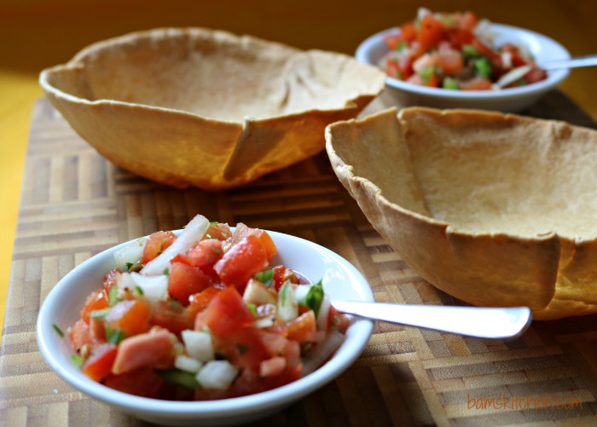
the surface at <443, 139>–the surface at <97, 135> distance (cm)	15.2
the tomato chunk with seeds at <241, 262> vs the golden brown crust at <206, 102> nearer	tomato chunk with seeds
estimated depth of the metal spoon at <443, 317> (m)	0.385
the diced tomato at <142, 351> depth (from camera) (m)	0.361
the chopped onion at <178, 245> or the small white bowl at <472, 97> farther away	small white bowl
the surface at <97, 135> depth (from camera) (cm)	51.5
